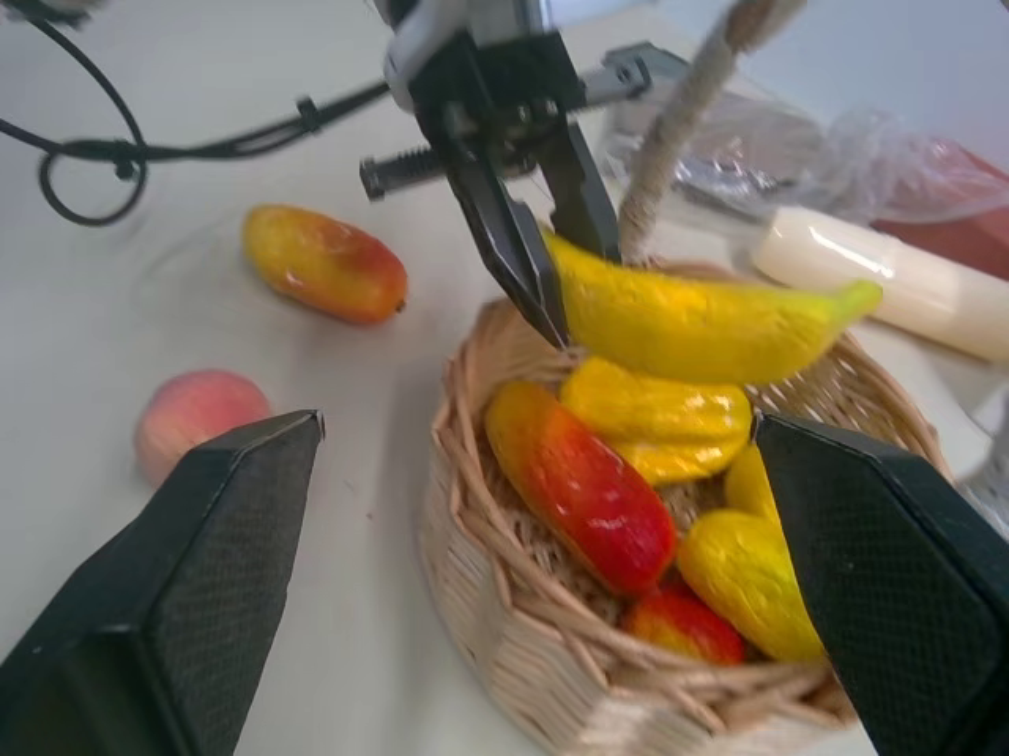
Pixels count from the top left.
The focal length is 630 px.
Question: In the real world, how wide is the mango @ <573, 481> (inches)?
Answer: approximately 1.6 in

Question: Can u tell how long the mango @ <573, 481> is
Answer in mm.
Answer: approximately 102 mm

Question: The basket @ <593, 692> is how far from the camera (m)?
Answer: approximately 0.176 m

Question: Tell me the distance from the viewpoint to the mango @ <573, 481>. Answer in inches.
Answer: approximately 10.1 in

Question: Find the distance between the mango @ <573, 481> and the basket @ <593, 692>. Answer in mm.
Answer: approximately 94 mm

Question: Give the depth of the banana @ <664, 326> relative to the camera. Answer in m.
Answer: approximately 0.184 m

